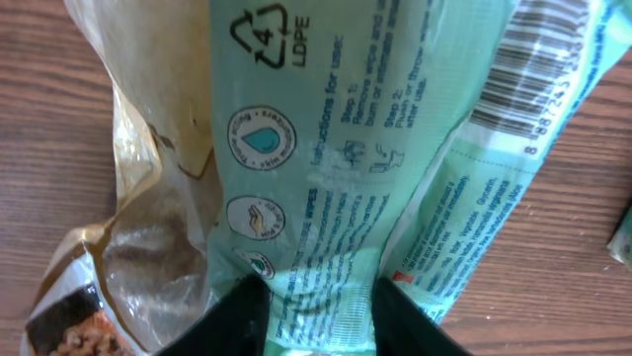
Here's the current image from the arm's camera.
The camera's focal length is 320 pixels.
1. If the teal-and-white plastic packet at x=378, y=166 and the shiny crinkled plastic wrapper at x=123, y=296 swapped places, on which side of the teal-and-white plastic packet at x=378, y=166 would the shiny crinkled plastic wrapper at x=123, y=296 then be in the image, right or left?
right
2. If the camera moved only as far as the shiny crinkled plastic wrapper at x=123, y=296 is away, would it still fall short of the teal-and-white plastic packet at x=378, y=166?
no
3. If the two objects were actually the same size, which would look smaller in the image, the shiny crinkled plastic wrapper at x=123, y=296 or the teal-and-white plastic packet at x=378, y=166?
the shiny crinkled plastic wrapper
